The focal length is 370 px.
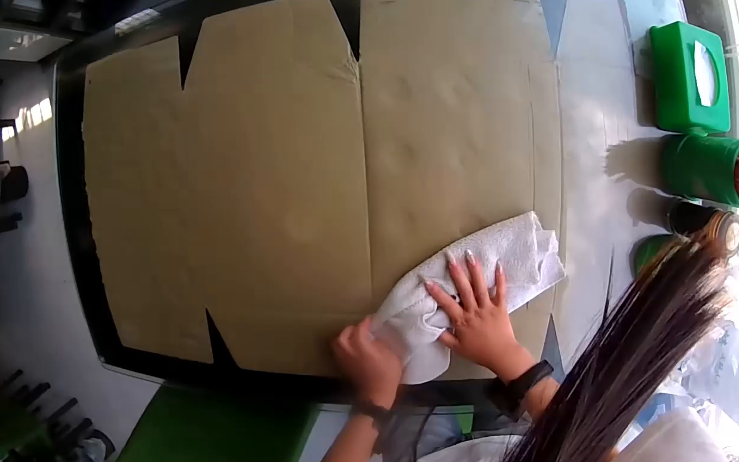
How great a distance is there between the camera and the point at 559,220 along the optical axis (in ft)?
1.515

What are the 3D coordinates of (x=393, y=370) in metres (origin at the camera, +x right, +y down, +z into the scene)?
(0.035, 0.199, 0.497)

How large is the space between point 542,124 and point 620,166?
0.274 m

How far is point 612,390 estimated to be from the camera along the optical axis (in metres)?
0.154

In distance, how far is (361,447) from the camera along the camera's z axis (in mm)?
408

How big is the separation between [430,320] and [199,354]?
1.345 feet

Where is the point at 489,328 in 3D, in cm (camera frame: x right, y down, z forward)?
(15.6, 12.6, 44.7)

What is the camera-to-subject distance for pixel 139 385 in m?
1.604

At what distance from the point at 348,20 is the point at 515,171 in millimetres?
301

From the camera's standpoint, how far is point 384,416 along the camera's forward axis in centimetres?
48.3

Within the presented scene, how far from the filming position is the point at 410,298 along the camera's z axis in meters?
0.475

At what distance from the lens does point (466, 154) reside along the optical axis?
455 millimetres

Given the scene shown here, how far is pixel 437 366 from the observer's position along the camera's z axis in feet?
1.657

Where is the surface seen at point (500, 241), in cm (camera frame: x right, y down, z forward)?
(16.8, 1.4, 45.1)

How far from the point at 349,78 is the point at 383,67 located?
4.8 centimetres

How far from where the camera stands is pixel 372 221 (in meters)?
0.502
